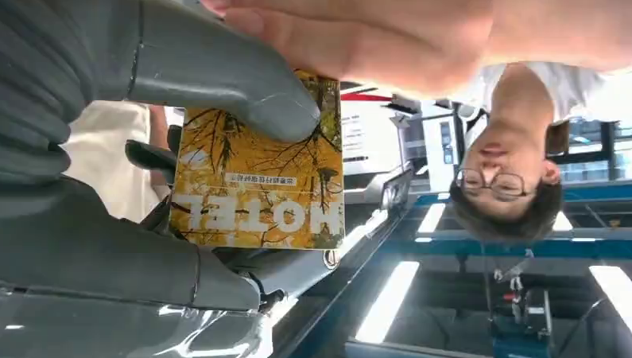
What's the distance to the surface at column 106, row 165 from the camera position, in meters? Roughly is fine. 0.82m
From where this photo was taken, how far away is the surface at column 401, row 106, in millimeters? 3227mm
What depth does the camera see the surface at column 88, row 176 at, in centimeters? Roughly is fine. 77cm
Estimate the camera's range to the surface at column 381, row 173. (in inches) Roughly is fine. 296in
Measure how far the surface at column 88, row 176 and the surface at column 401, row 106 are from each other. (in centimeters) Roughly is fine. 287cm
